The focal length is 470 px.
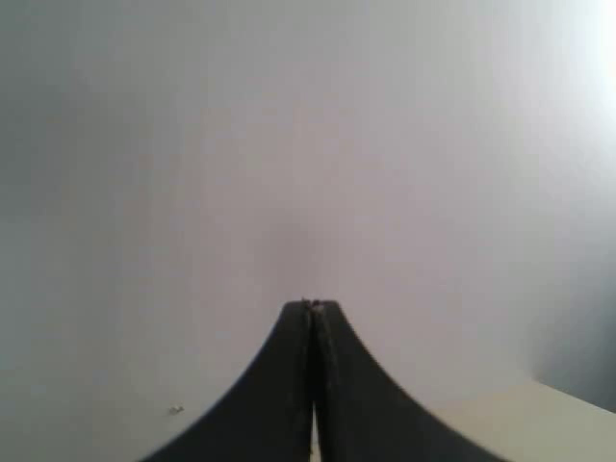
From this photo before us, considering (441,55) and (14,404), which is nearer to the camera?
(14,404)

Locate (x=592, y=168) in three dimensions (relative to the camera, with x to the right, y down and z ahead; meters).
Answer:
(0.687, -0.097, 1.149)

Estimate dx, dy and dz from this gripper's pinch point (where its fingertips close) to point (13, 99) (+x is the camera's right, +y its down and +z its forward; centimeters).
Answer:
(-37.1, -17.1, 48.5)

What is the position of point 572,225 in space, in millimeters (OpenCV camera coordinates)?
(636, 39, 1145)

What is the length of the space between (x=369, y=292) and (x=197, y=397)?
35.7 centimetres

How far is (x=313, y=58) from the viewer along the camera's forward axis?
0.78 meters

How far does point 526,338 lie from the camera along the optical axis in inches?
44.54

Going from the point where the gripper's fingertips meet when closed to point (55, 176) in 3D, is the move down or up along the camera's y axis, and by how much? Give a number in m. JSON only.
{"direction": "up", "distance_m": 0.076}

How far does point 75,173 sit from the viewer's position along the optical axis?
0.65 meters

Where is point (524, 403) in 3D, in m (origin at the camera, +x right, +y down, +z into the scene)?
(0.473, 0.422, 1.040)

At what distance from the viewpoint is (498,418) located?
975 millimetres

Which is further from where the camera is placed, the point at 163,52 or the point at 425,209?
the point at 425,209

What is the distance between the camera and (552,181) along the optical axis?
1.09 metres

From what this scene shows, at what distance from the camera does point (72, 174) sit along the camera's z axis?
0.65 metres

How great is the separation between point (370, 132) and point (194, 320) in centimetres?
44.2

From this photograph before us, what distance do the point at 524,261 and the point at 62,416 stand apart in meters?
0.96

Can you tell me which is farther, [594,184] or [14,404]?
[594,184]

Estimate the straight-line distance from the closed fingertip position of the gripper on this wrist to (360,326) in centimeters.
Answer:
81.9

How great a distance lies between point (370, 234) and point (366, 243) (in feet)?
0.06

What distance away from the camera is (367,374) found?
0.08 m

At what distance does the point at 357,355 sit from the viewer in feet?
0.29

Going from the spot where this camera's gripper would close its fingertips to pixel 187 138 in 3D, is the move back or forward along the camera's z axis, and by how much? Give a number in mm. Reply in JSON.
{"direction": "forward", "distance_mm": 590}

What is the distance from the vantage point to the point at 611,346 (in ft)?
4.21

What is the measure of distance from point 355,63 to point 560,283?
76.1 cm

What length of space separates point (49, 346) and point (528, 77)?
1012 mm
